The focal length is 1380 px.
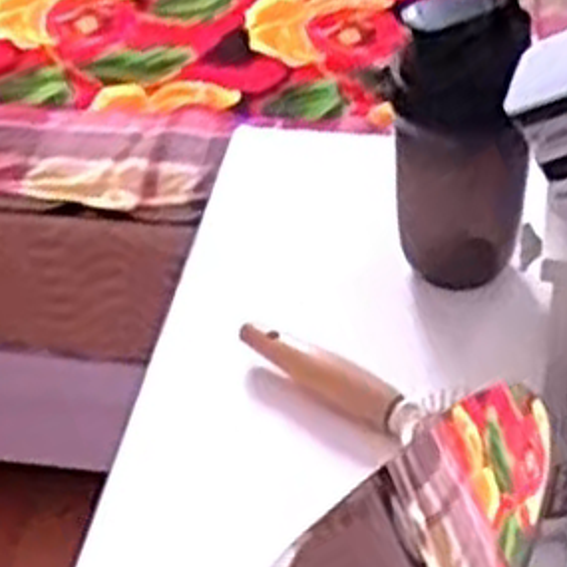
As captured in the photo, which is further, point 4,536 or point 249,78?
point 4,536

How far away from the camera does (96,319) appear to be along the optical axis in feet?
4.492

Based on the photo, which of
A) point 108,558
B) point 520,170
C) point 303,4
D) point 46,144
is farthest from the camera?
point 303,4

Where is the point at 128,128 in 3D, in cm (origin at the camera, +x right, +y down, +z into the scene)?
(-14.3, -14.2, 130.3)

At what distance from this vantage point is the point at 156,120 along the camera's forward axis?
4.292ft

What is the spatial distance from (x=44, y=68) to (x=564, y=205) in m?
0.791

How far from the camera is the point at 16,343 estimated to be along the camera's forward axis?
1.410 metres

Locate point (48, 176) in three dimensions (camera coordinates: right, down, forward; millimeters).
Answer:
(-208, -94, 1254)

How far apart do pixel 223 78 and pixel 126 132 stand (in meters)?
0.120

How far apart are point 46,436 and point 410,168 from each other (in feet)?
2.608

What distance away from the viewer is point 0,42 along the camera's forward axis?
1.381 metres

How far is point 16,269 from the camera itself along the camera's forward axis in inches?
52.37

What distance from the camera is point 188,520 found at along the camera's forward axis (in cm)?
72.9

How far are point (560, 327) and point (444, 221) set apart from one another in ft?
0.457

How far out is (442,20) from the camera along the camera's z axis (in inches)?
28.45

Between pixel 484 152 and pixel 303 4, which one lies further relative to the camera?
pixel 303 4

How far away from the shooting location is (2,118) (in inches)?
51.83

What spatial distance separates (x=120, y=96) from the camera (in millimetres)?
1324

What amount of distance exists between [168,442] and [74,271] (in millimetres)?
595

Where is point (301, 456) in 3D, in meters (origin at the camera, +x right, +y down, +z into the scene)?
(0.010, 0.095, 0.752)

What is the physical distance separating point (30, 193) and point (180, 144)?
14.0 centimetres

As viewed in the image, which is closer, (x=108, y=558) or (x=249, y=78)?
(x=108, y=558)

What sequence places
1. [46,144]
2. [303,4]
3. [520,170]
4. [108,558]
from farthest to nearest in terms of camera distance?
[303,4]
[46,144]
[520,170]
[108,558]
